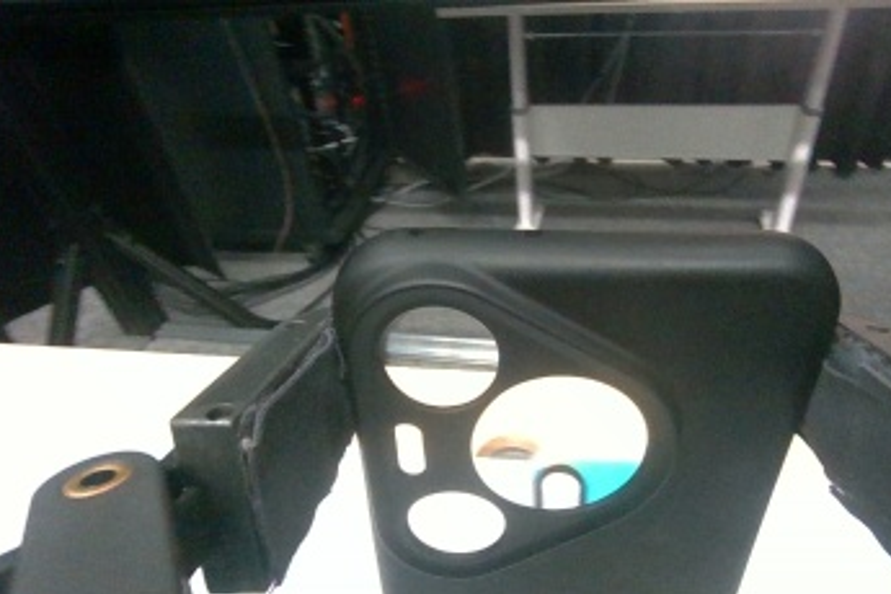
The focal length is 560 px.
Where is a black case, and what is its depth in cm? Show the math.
Location: (688, 318)
Endpoints: (360, 424), (796, 424)
Apparent size = 796 - 360 = 436 px
True size ≈ 6.8 cm
Depth = focal length × true size / apparent size = 560 × 6.8 / 436 = 8.7 cm
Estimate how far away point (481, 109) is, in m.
1.99
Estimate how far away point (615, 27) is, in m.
1.58
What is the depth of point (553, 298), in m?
0.08
